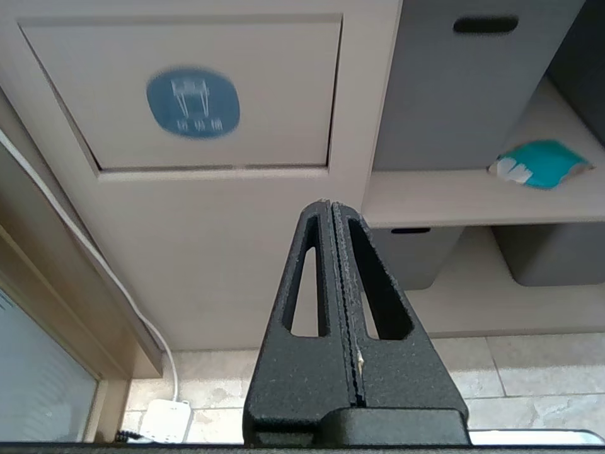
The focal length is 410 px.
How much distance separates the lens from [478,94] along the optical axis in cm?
60.2

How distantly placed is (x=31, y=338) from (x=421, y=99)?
68.6 cm

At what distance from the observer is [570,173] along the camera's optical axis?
715 millimetres

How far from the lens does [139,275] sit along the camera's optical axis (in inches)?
27.42

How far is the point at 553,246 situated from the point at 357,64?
2.346 feet

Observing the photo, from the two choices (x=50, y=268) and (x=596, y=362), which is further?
(x=596, y=362)

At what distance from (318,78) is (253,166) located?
155 mm

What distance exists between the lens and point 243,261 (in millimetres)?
689

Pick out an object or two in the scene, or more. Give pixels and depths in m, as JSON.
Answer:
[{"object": "dark blue bin icon", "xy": [193, 103], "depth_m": 0.459}]

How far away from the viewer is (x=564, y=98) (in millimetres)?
866

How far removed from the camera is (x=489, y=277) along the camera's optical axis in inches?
42.25

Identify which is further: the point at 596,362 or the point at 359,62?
the point at 596,362

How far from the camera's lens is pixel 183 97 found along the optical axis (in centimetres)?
45.2

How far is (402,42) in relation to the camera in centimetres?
53.4

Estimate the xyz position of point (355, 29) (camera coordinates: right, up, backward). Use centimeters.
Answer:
(5.2, 19.7, -40.7)

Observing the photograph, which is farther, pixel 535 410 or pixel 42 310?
pixel 535 410

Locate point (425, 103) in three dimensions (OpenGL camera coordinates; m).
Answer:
(0.182, 0.184, -0.609)

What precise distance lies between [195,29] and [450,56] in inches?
13.49
